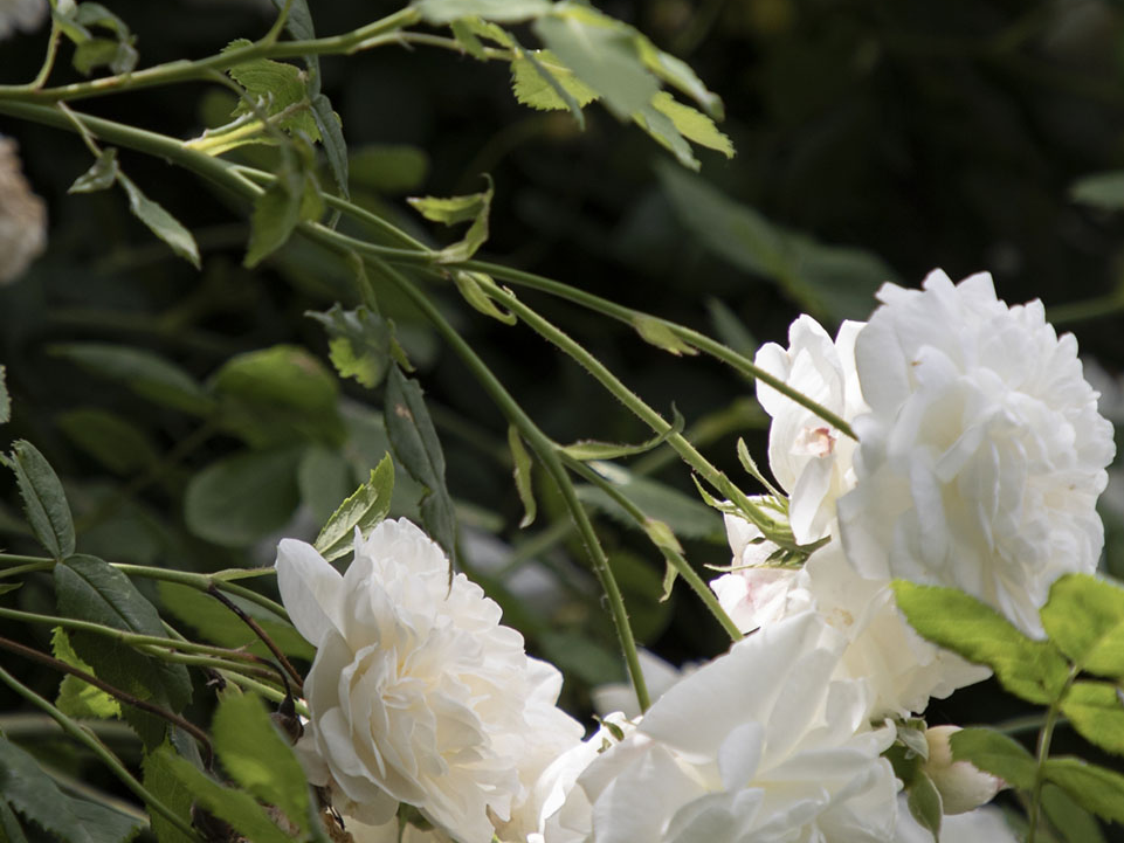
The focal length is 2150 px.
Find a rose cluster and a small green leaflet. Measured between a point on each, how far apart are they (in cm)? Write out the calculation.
Rose cluster: at (724, 726), depth ≈ 30.0 cm
Small green leaflet: at (985, 640), depth ≈ 31.0 cm
Gap across the image ≈ 4.0 cm
Depth gap = 31.0 - 30.0 = 1.0 cm
Total distance = √(gap across the image² + depth gap²) = √(4.0² + 1.0²) = 4.1 cm
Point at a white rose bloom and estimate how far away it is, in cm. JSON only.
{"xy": [718, 814], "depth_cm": 29.0}
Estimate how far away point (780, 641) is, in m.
0.302
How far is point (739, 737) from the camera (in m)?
0.294
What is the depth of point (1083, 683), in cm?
32.8
